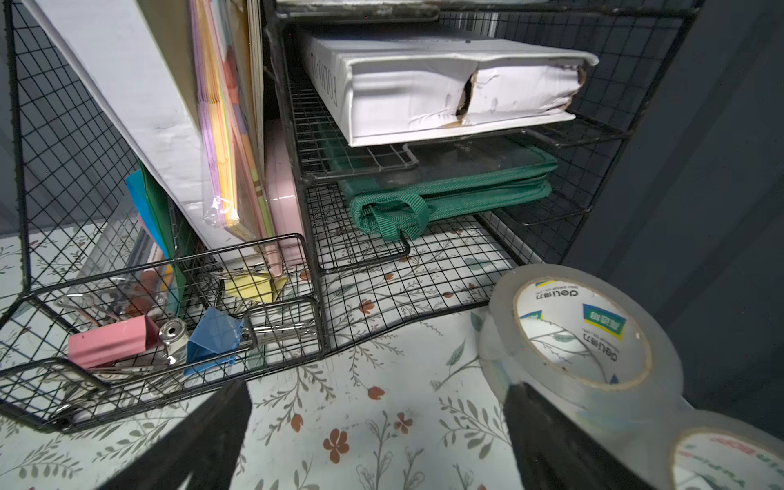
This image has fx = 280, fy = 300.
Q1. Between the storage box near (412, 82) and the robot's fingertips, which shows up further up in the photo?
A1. The storage box near (412, 82).

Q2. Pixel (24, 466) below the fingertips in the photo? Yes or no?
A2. Yes.

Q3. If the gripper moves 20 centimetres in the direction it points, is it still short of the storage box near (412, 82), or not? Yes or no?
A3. No.

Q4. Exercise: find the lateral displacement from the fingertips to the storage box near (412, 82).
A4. 1.7 centimetres to the right.

